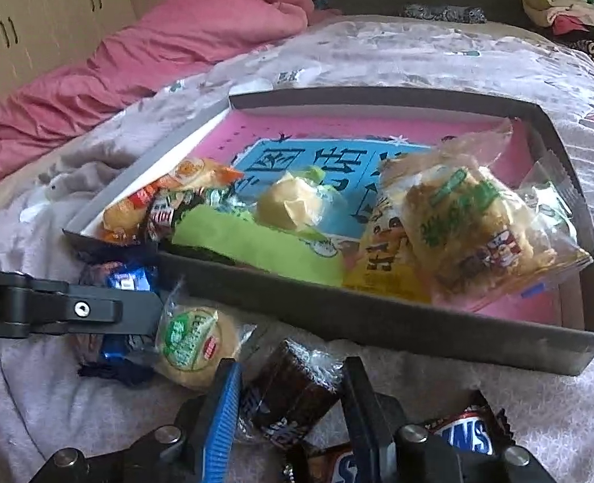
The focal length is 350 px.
Give a pixel on the round green-labelled cake, and its distance along the optical axis in millimetres. -> <194, 341>, 128 millimetres
Point <356, 167> — depth? A rough figure will do. Tell me briefly. -> Estimated at 234 millimetres.
Point to a dark brown wrapped snack. -> <290, 402>
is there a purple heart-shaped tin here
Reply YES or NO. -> NO.
